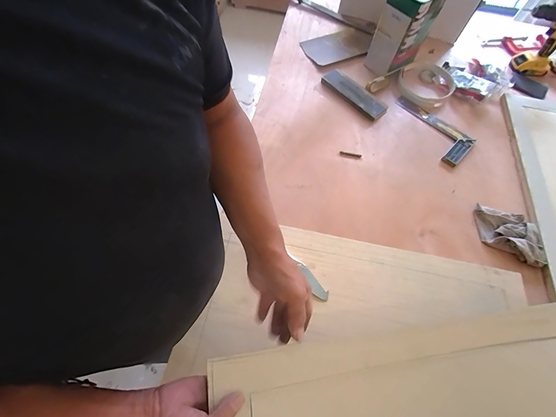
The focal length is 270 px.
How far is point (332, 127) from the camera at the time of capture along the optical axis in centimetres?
78.8

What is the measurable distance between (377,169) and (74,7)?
690 mm

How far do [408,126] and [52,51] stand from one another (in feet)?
2.81

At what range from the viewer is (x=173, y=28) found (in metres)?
0.19

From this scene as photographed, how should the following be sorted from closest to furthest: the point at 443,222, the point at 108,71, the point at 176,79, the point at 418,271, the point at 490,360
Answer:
the point at 108,71
the point at 176,79
the point at 490,360
the point at 418,271
the point at 443,222

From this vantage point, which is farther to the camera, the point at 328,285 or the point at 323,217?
the point at 323,217

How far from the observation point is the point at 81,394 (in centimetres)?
30.0

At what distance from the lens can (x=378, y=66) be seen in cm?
89.2

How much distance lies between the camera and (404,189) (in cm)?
70.6

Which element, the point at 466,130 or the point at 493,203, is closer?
the point at 493,203

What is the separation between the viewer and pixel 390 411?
0.51 meters

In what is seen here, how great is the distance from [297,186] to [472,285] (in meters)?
0.44

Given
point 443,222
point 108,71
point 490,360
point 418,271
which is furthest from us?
point 443,222

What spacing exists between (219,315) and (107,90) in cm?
45.5

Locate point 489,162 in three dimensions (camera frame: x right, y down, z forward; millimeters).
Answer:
(591, -128, 763)

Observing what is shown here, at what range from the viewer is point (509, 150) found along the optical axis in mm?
791

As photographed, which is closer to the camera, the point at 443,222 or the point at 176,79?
the point at 176,79

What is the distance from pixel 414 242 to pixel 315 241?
0.24 m

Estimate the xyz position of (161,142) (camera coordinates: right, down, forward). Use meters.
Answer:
(-0.090, -0.051, 0.211)

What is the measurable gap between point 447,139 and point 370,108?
0.24 metres

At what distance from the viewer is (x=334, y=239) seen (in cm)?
60.5

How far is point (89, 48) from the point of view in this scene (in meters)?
0.15

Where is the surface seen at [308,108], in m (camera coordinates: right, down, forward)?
(0.093, -0.300, 0.822)
